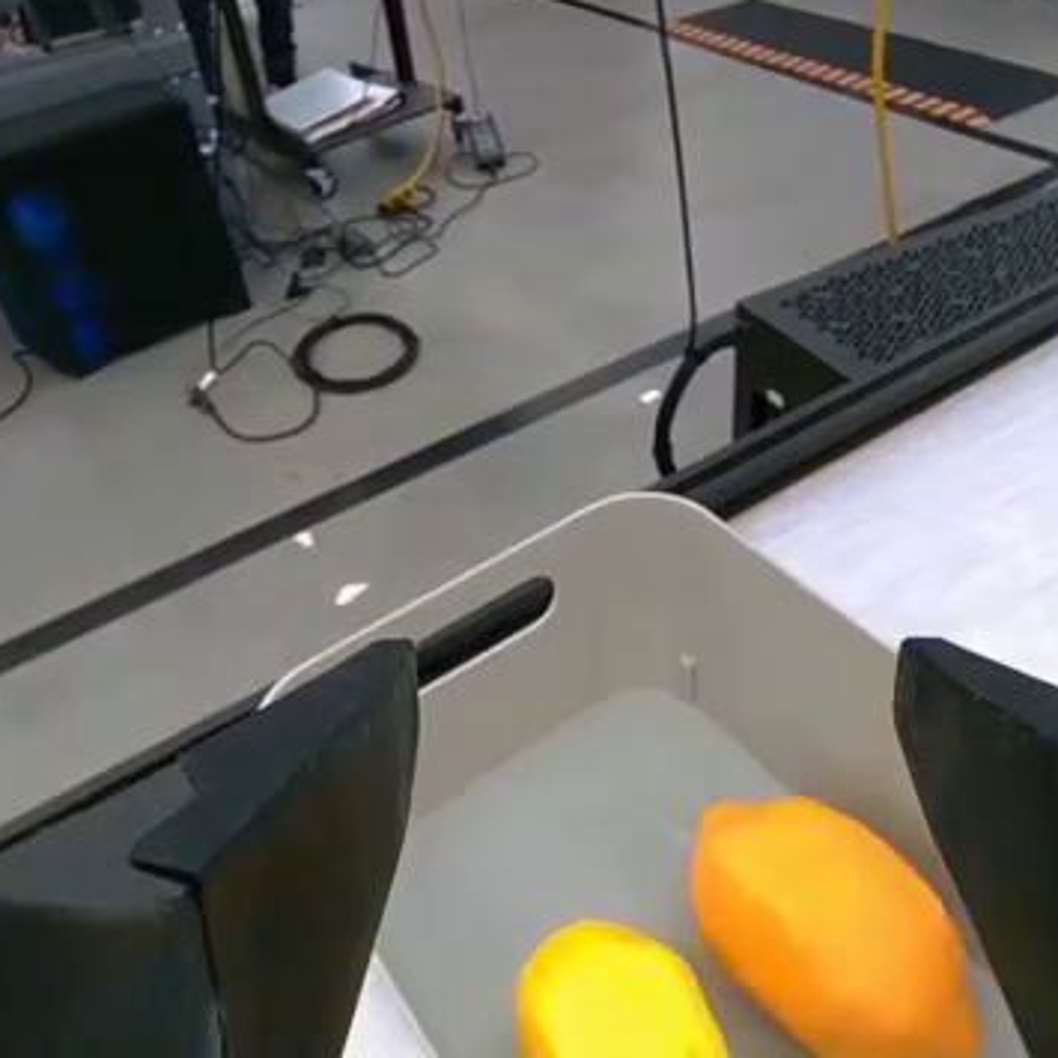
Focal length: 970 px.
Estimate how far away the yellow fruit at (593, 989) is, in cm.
23.6
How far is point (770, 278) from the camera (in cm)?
226.1
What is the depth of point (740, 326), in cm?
109.7
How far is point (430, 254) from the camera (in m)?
2.488
